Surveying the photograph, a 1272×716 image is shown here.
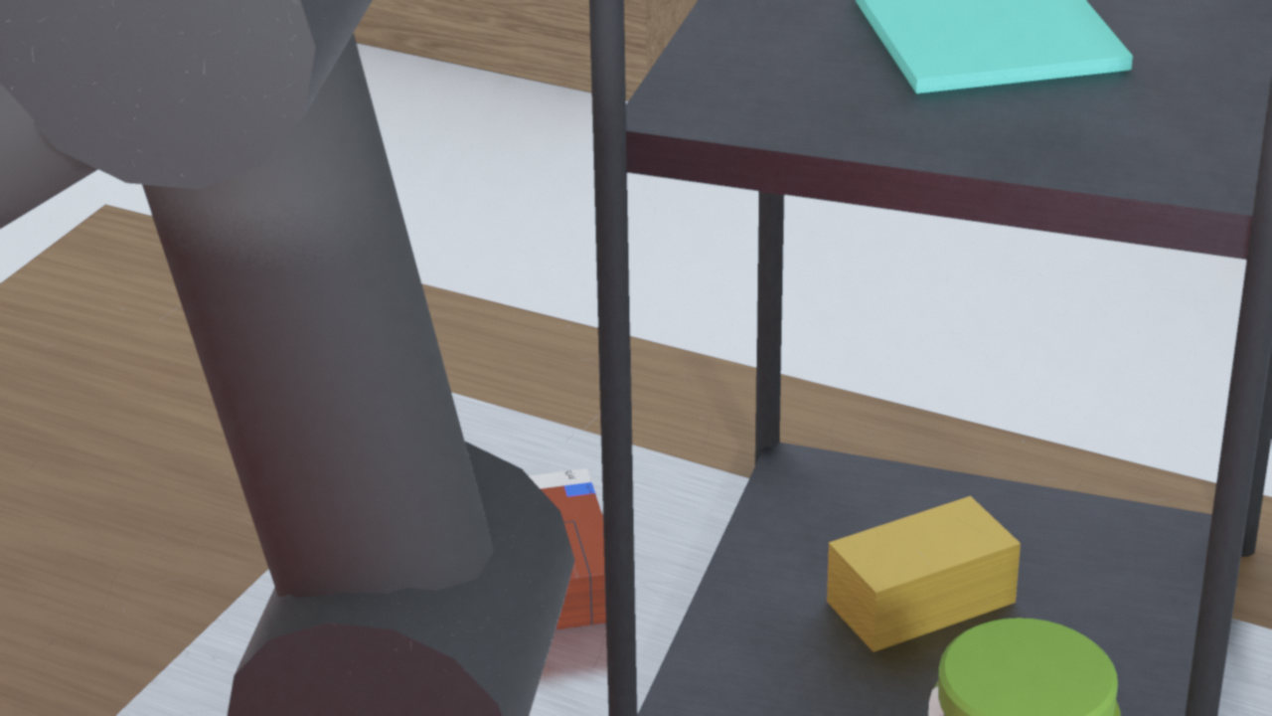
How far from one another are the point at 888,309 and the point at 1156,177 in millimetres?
1768

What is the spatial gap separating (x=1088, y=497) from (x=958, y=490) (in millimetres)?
64

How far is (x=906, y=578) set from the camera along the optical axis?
1.145 m

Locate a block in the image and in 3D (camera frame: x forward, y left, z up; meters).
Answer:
(922, 573), at (1.148, -0.130, -0.097)

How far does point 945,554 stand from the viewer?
1.159m

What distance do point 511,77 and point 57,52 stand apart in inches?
94.20

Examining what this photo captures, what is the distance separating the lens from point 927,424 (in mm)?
1340

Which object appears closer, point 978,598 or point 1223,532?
point 1223,532

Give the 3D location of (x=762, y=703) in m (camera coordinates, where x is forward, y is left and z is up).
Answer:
(1.127, -0.056, -0.153)

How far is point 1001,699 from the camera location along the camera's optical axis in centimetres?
93.5

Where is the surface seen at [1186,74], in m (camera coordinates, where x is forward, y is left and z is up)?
(0.972, -0.211, 0.109)

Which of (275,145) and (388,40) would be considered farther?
(388,40)

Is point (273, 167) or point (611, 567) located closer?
point (273, 167)

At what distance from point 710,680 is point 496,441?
0.792 ft

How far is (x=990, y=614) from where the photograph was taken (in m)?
1.177

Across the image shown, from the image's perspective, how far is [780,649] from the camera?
1.158 m

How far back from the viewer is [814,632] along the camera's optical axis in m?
1.167

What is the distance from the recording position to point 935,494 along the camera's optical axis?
4.121 ft
